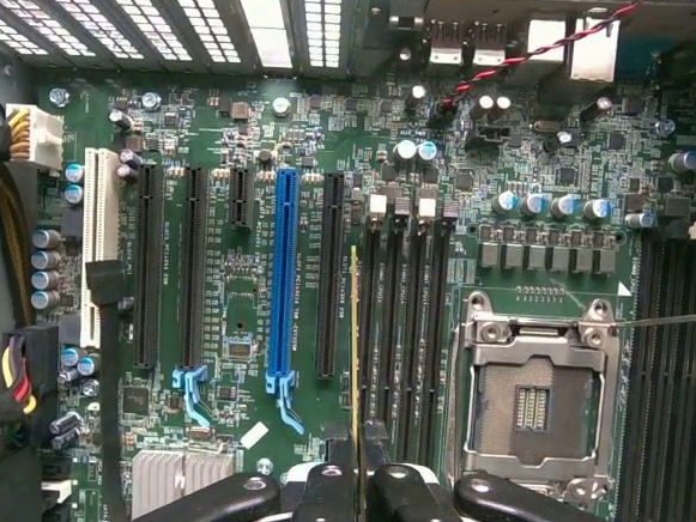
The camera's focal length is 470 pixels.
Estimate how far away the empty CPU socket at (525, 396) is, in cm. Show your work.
Actual span ~ 6.8 cm
Endpoints: (467, 392), (613, 403)
Span in the image = sqrt((613 - 467)**2 + (403 - 392)**2) = 146 px
Distance from the camera = focal length * actual span / span in the image = 470 * 6.8 / 146 = 21.9 cm
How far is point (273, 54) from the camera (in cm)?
18.9
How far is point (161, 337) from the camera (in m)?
0.217
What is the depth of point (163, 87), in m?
0.210
